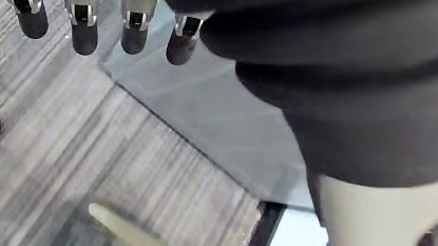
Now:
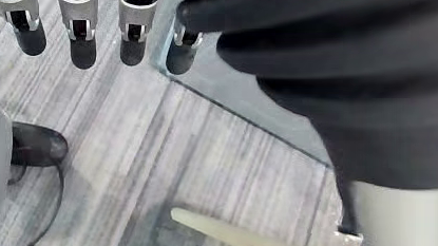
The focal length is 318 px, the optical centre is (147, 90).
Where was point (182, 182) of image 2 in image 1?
[105, 180]
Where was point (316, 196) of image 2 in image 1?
[230, 215]
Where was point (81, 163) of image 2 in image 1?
[10, 144]
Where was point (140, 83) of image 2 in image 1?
[84, 81]
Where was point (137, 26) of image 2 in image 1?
moved
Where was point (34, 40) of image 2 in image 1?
moved
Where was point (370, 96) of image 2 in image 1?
moved
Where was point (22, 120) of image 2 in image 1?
out of view
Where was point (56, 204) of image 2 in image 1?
out of view
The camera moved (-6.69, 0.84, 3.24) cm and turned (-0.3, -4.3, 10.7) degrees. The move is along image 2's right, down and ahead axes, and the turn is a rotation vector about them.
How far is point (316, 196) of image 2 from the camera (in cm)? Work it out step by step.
Same point in image 1: (230, 215)
Lens distortion: small
With the camera's turn undone = (230, 215) rotated by (0.3, 4.3, -10.7) degrees = (278, 196)
Parallax in x = 278 - 316 = -38 px
Pixels from centre = 278 - 147 = 131 px
Depth = (focal length · move right - pixels from centre · move ahead) / parallax = (318 · (-6.69) - 131 · 3.24) / (-38) = (-2127.42 - 424.44) / (-38) = -2551.86 / (-38) = 67.2 cm
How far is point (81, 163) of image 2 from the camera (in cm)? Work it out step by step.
Same point in image 1: (10, 144)
Lens distortion: small
With the camera's turn undone = (10, 144) rotated by (0.3, 4.3, -10.7) degrees = (49, 162)
Parallax in x = 49 - 81 = -32 px
Pixels from centre = 49 - 147 = -98 px
Depth = (focal length · move right - pixels from centre · move ahead) / parallax = (318 · (-6.69) - (-98) · 3.24) / (-32) = (-2127.42 - (-317.52)) / (-32) = -1809.9 / (-32) = 56.6 cm
